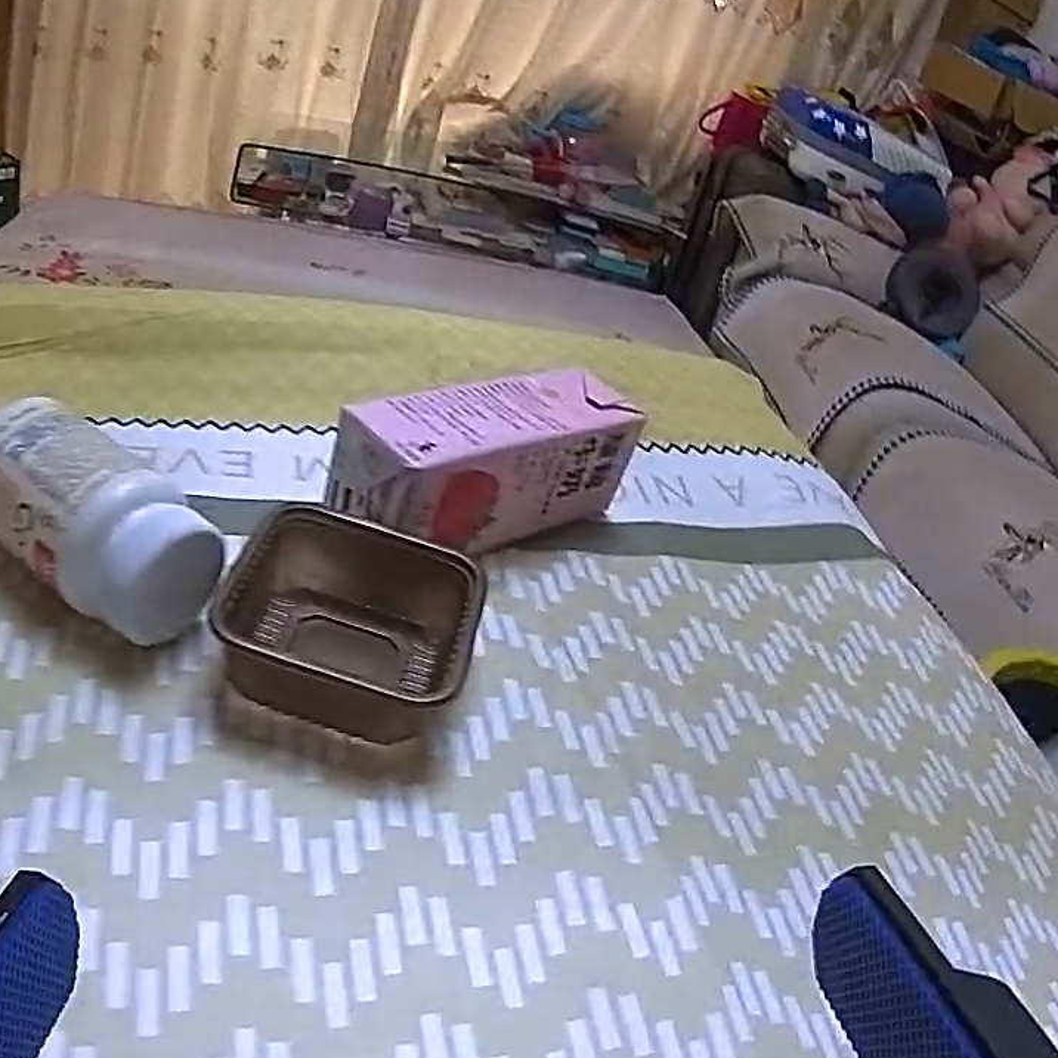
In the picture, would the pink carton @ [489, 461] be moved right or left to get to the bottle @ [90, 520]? left
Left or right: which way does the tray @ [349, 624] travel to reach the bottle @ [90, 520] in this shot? left
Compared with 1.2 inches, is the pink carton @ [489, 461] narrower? no
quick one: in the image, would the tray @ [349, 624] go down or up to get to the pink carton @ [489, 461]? up
